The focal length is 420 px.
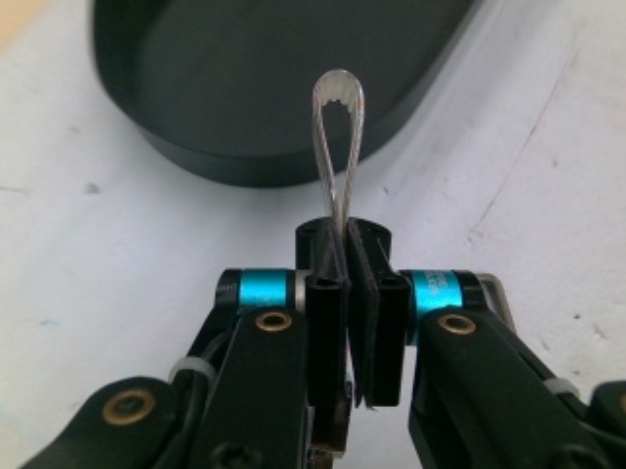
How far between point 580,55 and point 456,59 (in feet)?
0.182

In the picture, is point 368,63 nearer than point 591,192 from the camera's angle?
No

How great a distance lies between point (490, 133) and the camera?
185 mm

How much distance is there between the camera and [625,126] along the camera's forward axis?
0.184 meters

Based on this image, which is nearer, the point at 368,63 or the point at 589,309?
the point at 589,309

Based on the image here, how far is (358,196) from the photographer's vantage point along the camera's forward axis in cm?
17.7

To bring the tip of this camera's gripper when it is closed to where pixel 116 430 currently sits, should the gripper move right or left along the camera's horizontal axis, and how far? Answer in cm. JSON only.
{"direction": "left", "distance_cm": 3.0}

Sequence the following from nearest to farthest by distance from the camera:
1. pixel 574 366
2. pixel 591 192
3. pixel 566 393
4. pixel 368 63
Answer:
1. pixel 566 393
2. pixel 574 366
3. pixel 591 192
4. pixel 368 63

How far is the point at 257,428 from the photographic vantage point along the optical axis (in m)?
0.051

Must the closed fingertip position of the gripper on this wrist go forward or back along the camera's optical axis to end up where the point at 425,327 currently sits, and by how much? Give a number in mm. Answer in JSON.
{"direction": "back", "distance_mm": 39}

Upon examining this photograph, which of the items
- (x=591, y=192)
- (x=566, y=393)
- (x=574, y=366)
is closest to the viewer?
(x=566, y=393)

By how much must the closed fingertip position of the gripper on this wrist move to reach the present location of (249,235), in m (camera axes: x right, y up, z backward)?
(-0.032, 0.006, -0.060)

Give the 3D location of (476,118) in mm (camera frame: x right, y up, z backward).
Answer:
(71, 51, -188)

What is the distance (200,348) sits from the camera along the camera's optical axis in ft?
0.241

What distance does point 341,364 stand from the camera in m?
0.081

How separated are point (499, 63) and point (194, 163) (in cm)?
14.5

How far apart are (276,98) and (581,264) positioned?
142mm

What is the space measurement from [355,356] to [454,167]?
0.388 feet

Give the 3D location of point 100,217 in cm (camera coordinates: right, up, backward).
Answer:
(-9.1, 0.7, -17.7)

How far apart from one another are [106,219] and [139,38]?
0.302ft

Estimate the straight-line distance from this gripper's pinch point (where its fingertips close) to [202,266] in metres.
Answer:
0.076

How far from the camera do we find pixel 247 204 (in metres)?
0.177

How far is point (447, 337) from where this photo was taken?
0.070m

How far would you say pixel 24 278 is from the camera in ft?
0.557

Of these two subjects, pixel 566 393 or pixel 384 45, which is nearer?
pixel 566 393

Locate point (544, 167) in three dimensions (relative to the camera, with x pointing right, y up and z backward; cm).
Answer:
(9.6, 2.8, -17.9)

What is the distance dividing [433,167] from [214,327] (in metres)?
0.131
